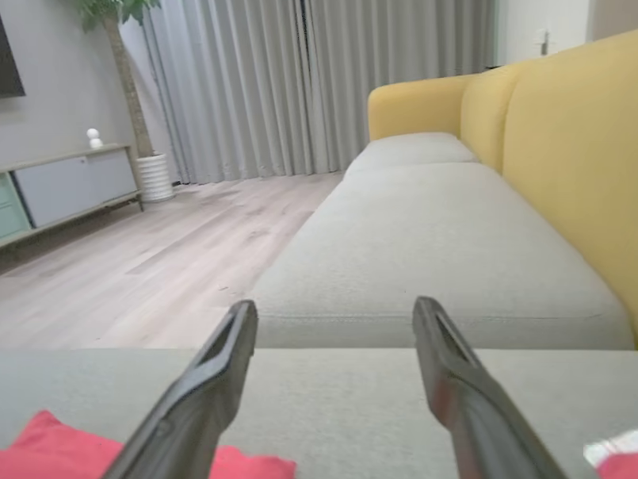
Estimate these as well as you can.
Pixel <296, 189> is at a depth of 3.07 m.
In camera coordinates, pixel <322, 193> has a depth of 2.83 m.
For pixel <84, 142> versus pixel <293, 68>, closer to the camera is pixel <84, 142>.
